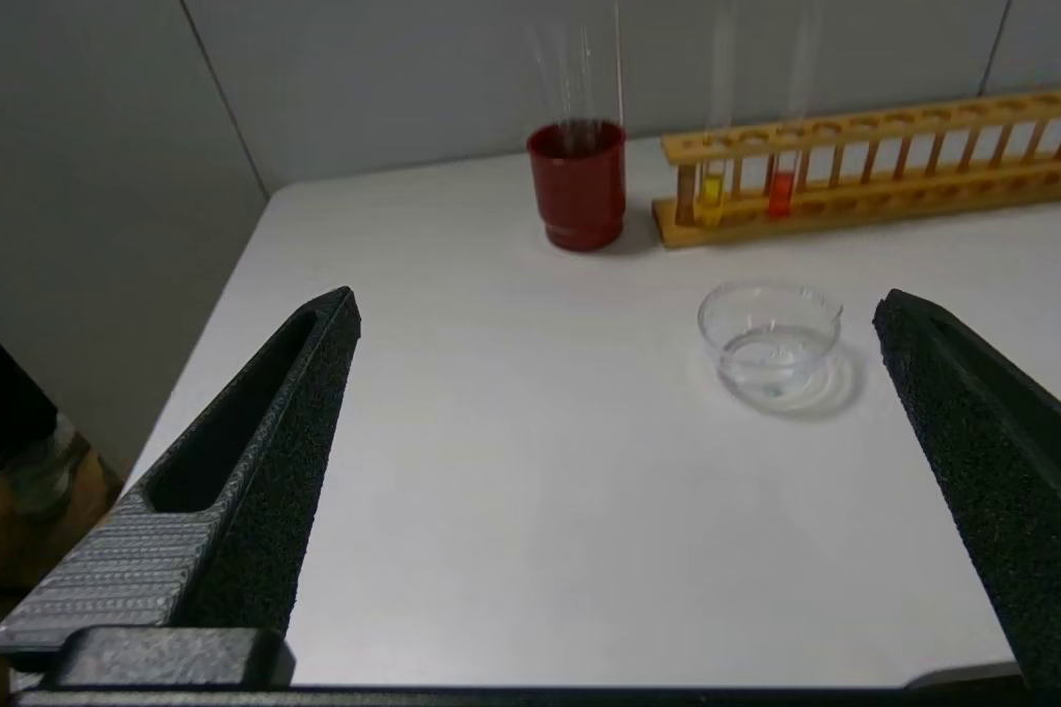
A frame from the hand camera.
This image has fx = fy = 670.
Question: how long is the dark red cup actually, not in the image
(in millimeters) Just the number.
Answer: 109

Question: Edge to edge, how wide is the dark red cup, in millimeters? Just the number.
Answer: 72

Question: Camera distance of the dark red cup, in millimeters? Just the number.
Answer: 523

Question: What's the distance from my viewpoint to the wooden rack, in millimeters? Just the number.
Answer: 565

